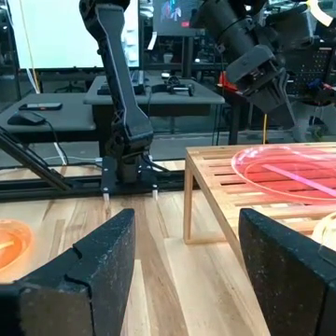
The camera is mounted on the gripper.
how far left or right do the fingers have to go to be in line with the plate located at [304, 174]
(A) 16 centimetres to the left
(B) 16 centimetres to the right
(B) 16 centimetres to the right
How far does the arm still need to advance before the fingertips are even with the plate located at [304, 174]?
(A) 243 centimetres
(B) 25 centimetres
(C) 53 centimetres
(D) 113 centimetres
(B) 25 centimetres
